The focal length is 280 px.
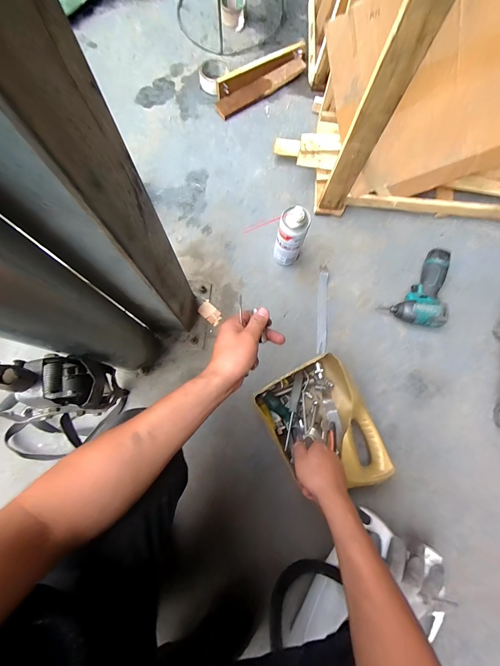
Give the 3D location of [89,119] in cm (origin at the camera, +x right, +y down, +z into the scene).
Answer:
(-13.0, -17.3, 23.0)

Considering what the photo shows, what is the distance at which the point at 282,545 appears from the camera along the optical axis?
602 mm

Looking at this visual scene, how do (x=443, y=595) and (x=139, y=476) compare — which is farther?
(x=443, y=595)

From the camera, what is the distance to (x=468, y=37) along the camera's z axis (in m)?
0.580

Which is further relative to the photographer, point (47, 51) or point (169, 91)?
point (169, 91)

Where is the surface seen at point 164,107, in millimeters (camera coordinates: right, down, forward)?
(-262, -690, 869)

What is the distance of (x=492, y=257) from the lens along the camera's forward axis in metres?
0.782

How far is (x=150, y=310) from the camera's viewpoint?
52.8 centimetres

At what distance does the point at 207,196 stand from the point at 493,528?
1.056 m

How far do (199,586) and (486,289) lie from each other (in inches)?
38.40

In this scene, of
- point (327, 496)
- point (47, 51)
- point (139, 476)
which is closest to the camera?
point (47, 51)

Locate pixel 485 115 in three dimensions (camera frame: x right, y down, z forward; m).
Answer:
(0.545, -0.503, 0.659)

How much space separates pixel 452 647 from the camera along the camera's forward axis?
579 millimetres

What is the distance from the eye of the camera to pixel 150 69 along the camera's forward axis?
2.914ft

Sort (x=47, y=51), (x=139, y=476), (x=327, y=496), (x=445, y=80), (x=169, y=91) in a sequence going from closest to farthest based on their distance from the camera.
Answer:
(x=47, y=51)
(x=139, y=476)
(x=327, y=496)
(x=445, y=80)
(x=169, y=91)

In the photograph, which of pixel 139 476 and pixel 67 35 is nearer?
pixel 67 35

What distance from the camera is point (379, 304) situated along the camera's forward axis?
0.726 meters

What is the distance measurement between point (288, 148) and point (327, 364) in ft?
1.948

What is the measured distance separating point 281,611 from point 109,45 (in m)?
1.601

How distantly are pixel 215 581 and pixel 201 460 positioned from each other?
0.756 ft

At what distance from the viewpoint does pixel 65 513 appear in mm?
265

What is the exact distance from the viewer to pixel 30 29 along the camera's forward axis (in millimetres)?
167

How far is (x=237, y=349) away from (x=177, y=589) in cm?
55.0
